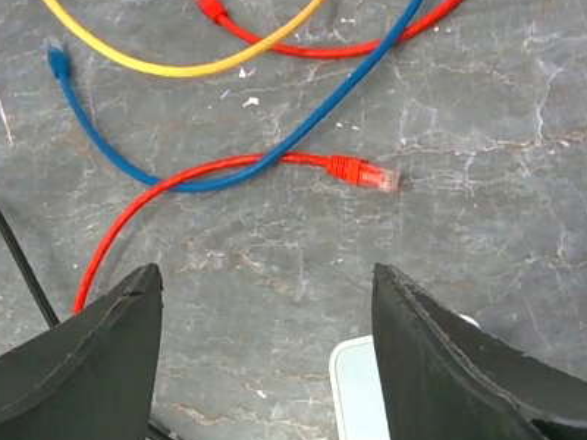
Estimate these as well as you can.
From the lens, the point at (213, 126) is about 402 mm away.
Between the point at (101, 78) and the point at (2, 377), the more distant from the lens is the point at (101, 78).
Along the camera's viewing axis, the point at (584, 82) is 313 mm out.
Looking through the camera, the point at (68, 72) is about 479 mm away.
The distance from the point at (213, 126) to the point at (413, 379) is 315 mm.
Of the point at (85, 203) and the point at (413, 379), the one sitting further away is the point at (85, 203).
